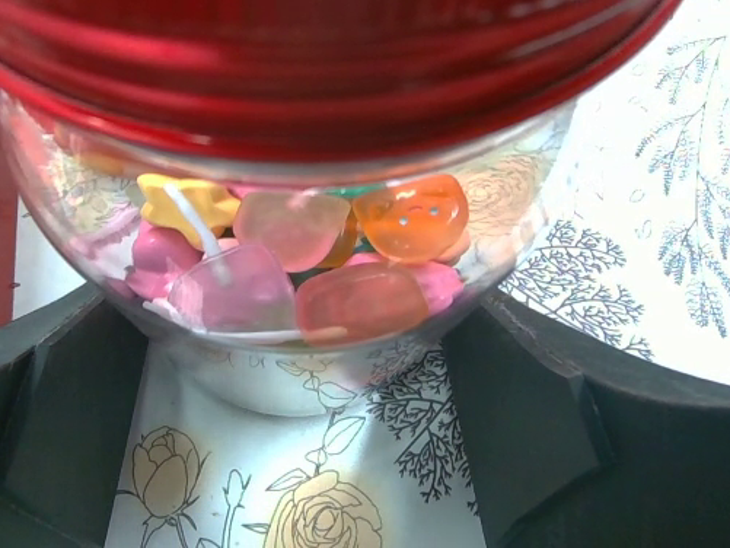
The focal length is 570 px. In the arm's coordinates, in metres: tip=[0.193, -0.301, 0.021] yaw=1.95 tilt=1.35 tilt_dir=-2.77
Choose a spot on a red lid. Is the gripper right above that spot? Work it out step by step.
Red lid: pixel (222, 37)
Spot straight below the gripper: (294, 279)
Gap right in the picture ≈ -0.007 m
Gap up in the picture ≈ -0.021 m (measured parallel to the ground, though from here the point appears above the landing spot)
Picture right, in the arm's axes = (cos(yaw), sin(yaw)) = (cos(1.95), sin(1.95)) = (-0.370, 0.929)
Picture up, in the arm's axes = (-sin(yaw), cos(yaw)) = (-0.929, -0.370)
Move = gap right · picture right + gap up · picture up = -0.007 · (-0.370, 0.929) + (-0.021) · (-0.929, -0.370) = (0.022, 0.001) m
New position = tip + move = (0.193, -0.301) + (0.022, 0.001) = (0.215, -0.300) m
Length of the move = √(0.022² + 0.001²) = 0.022 m
Lined up (within 0.02 m)? 0.022 ≥ 0.02, so no
